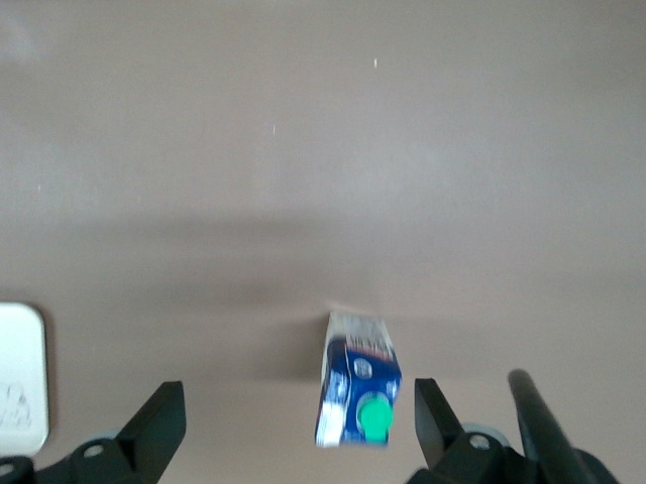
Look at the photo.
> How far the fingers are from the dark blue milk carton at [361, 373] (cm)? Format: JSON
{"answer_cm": 20.9}
